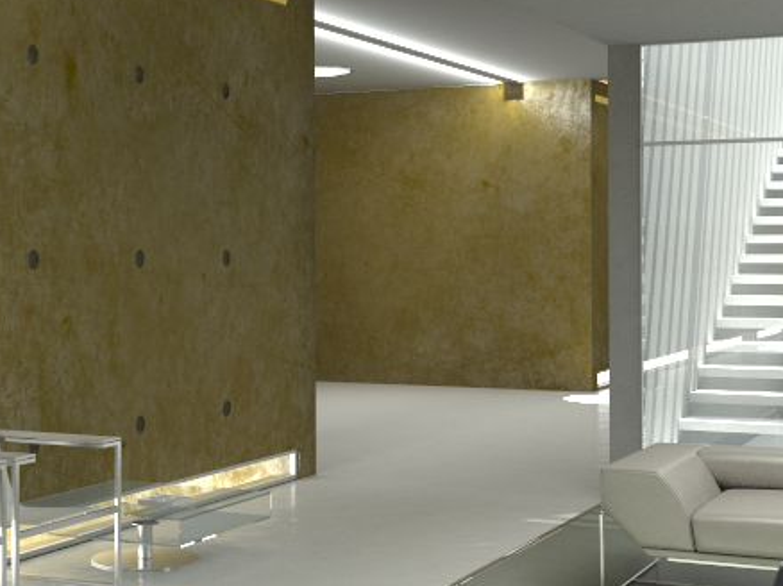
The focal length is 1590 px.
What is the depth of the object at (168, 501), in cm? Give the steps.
Endpoints: (138, 502), (193, 498)
Physical size ≈ 25.9 cm
Size in the image = √((193 − 138)² + (502 − 498)²) = 55 px
Depth = focal length × physical size ÷ size in the image = 1590 × 25.9 ÷ 55 = 748.7 cm
